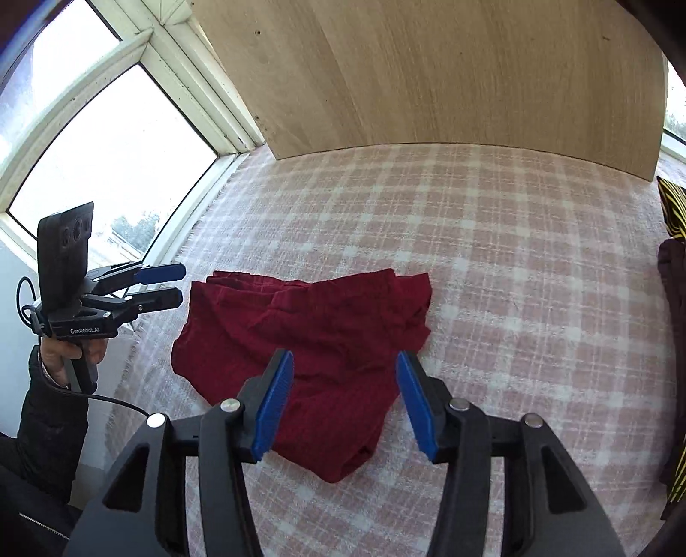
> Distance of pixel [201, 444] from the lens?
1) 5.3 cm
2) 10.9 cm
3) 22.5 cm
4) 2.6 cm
1)
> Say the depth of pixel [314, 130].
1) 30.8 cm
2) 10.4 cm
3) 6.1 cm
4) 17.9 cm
1)
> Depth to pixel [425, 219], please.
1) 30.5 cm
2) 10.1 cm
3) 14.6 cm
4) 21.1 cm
4)
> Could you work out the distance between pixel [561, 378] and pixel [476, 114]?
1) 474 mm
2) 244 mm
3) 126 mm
2)
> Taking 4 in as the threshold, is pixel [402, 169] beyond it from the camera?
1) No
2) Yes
2)
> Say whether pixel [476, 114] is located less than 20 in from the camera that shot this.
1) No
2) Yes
2)
